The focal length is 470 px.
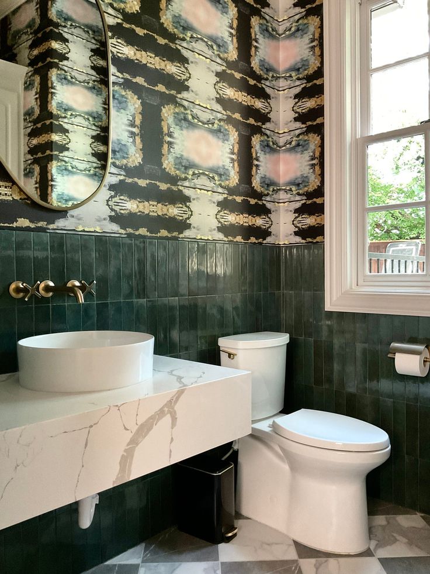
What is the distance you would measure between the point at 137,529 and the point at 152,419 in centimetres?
91

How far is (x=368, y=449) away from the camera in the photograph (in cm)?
172

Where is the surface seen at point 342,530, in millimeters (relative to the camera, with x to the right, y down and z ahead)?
(491, 939, 1815)

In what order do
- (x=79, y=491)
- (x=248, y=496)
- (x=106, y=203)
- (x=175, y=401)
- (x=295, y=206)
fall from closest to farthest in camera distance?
1. (x=79, y=491)
2. (x=175, y=401)
3. (x=106, y=203)
4. (x=248, y=496)
5. (x=295, y=206)

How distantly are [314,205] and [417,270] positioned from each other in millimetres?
603

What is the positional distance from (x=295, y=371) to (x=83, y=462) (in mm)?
1613

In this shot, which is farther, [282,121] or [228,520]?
[282,121]

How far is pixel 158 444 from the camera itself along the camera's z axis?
1229 mm

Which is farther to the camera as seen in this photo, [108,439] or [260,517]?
[260,517]

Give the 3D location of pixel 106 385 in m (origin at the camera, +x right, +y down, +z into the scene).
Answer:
(-0.30, 0.27, 1.29)

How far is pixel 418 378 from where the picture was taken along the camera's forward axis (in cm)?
207

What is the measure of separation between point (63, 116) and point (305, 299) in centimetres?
147

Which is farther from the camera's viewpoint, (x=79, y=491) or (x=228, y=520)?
(x=228, y=520)

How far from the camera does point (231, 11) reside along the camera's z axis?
231 centimetres

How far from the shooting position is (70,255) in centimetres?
166

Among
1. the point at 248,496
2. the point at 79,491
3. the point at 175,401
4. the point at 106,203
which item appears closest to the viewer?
the point at 79,491

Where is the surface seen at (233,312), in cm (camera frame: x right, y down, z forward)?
(9, 12, 231)

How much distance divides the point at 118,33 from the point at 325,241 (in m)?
1.31

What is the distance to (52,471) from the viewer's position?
1.02m

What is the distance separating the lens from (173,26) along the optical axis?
202cm

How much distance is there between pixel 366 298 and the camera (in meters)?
2.21

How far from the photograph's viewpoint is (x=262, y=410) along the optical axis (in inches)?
85.4

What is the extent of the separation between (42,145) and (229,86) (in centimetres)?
109
